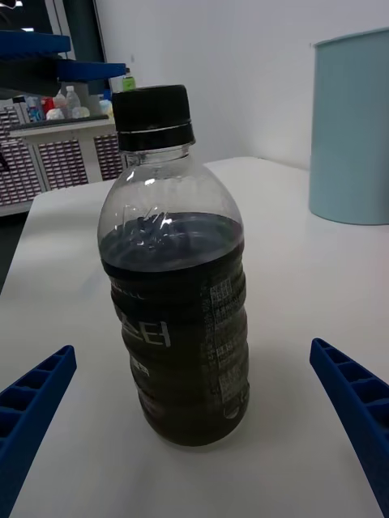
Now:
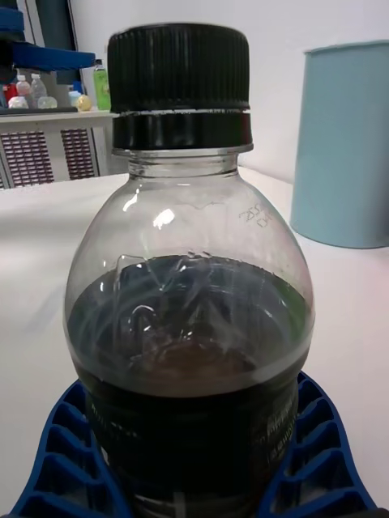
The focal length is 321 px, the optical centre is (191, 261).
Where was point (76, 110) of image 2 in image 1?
[107, 117]
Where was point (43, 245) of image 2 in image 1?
[83, 234]
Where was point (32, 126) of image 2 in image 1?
[68, 135]
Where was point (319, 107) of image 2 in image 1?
[327, 95]
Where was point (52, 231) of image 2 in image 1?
[90, 223]
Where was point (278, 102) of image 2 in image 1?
[296, 95]
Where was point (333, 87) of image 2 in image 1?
[338, 76]
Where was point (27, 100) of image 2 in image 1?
[63, 111]
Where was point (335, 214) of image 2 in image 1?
[346, 194]
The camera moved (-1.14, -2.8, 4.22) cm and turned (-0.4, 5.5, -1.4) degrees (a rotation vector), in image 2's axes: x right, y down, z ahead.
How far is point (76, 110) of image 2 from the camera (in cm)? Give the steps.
In image 1: (107, 117)
Lens distortion: small
Corrected for the turn = (107, 117) rotated by (0.4, -5.5, 1.4) degrees = (77, 107)
Parallax in y = 107 − 110 = -3 px, too small to triangulate
Depth by eye ≈ 134.1 cm
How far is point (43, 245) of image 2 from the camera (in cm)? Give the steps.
In image 1: (83, 234)
Lens distortion: small
Corrected for the turn = (83, 234) rotated by (0.4, -5.5, 1.4) degrees = (48, 228)
Parallax in y = 228 − 245 = -17 px
Pixels from centre = 228 − 261 = -33 px
Depth = (focal length × move down − pixels from centre × move ahead) / parallax = (321 × (-2.8) − (-33) × 4.22) / (-17) = (-898.8 − (-139.26)) / (-17) = -759.54 / (-17) = 44.7 cm
